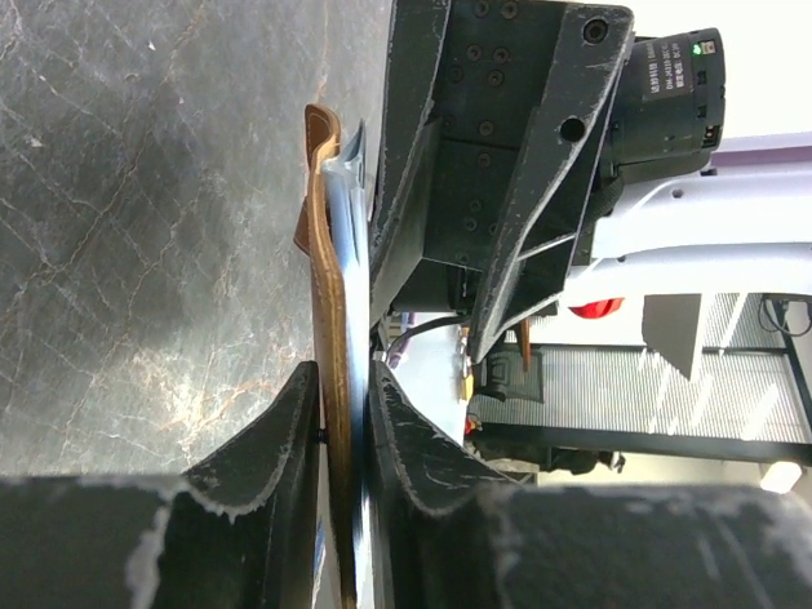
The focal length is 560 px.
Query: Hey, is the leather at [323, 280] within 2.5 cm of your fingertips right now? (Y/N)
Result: N
